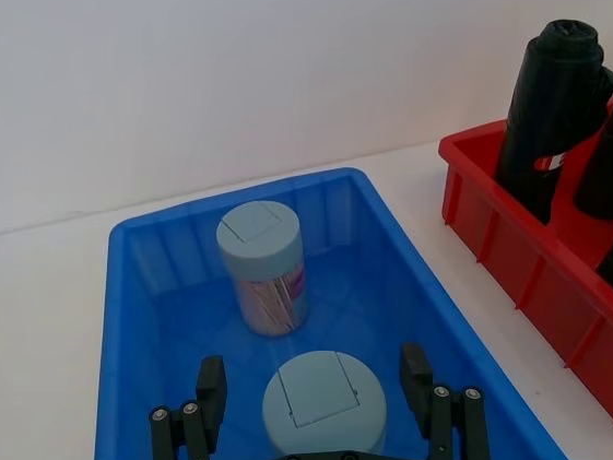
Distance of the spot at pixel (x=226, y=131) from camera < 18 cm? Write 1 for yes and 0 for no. 0
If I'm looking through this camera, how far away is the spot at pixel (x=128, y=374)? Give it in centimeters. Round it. Approximately 20 cm
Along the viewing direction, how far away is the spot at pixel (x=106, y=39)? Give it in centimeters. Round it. Approximately 30 cm
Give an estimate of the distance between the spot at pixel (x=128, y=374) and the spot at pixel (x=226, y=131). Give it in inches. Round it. Approximately 9 in
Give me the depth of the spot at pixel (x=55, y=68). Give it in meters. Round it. Approximately 0.31 m
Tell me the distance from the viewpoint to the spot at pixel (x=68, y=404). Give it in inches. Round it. Approximately 10 in
